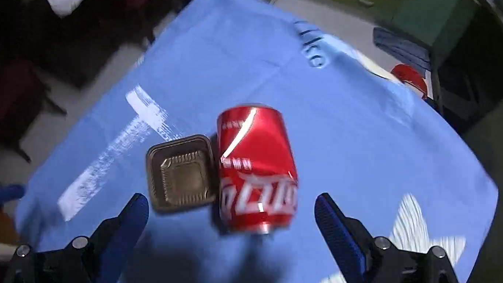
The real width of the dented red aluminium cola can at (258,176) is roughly 0.062 m.
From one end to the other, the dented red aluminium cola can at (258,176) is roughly 0.102 m.
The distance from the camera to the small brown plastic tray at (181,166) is 0.223 m.
